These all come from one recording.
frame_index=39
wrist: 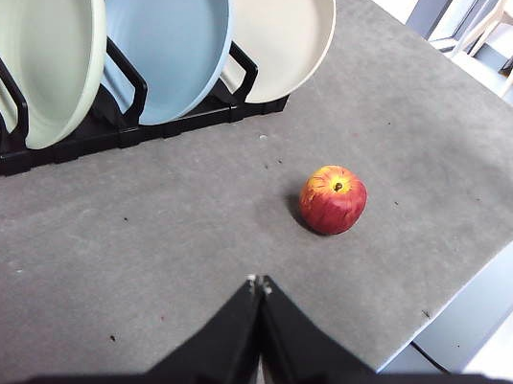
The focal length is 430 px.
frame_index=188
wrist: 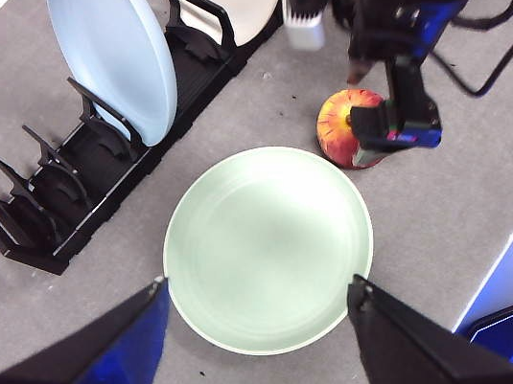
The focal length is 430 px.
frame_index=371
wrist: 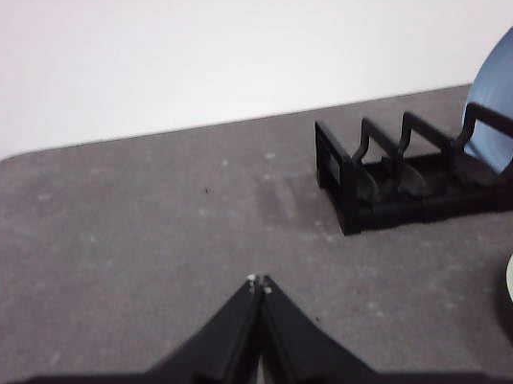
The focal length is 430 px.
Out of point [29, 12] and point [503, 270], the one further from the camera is point [29, 12].
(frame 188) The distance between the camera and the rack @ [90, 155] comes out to 528 mm.
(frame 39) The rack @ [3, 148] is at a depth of 413 mm.
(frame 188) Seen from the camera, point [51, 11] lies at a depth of 475 mm.
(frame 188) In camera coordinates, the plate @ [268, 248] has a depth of 428 mm.
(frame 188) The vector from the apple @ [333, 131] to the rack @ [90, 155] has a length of 301 mm.
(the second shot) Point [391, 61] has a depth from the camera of 308 mm.
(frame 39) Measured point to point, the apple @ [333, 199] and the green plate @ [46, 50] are 323 mm apart.
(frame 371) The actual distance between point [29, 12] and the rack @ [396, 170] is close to 585 mm.
